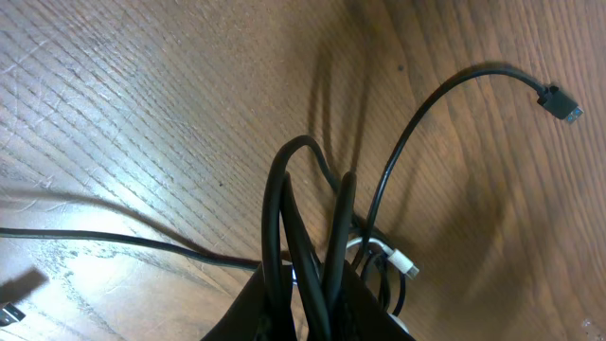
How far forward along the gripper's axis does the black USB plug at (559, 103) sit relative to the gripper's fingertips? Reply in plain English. Looks like 15.7 cm.
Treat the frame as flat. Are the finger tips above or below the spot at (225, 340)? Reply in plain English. In the frame, the finger tips are above the spot at (225, 340).
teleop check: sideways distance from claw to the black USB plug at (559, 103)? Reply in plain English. Approximately 19.1 cm to the right.
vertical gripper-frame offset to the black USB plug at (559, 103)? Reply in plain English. Shift 1.7 cm up to line up.
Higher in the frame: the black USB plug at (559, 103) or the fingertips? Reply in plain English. In the frame, the black USB plug at (559, 103) appears higher than the fingertips.
